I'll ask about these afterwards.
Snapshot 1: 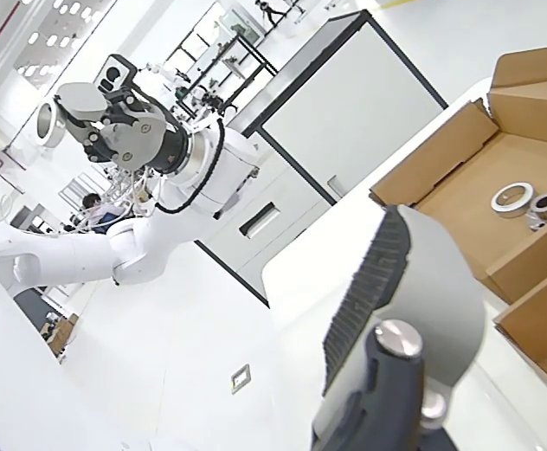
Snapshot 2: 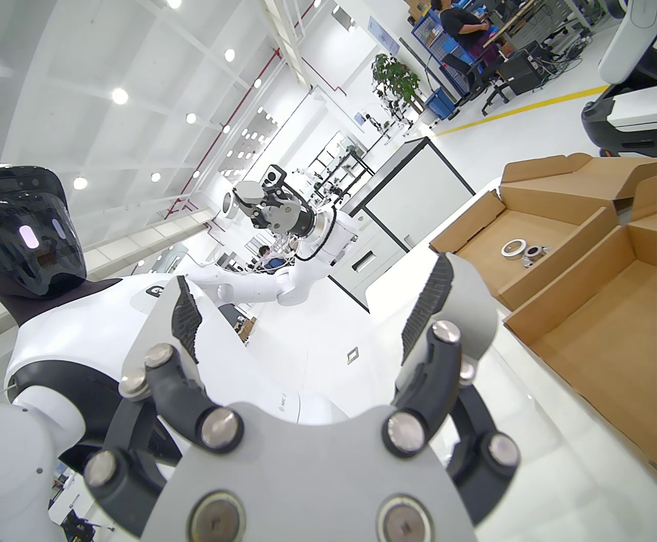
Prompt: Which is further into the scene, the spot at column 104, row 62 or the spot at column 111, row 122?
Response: The spot at column 111, row 122

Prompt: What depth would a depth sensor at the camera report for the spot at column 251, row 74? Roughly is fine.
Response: 5.0 meters

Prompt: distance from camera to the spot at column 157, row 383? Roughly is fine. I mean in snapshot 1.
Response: 2.7 meters

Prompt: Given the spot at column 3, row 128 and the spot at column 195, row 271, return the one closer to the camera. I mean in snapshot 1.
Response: The spot at column 195, row 271

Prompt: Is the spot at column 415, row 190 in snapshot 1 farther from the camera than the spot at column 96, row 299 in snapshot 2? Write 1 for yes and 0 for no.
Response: 1

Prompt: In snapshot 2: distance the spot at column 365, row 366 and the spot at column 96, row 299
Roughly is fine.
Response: 1.7 meters

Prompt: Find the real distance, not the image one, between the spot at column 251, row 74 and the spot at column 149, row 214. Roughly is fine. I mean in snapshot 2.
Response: 3.7 meters

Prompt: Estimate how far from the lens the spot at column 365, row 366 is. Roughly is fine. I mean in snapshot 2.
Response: 1.8 meters

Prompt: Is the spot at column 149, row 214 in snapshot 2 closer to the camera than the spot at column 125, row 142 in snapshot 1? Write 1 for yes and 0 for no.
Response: 0

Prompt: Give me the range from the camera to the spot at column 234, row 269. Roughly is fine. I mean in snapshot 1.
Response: 1.2 meters

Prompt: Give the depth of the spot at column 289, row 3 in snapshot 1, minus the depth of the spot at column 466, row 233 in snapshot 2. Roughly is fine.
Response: 4.6 meters

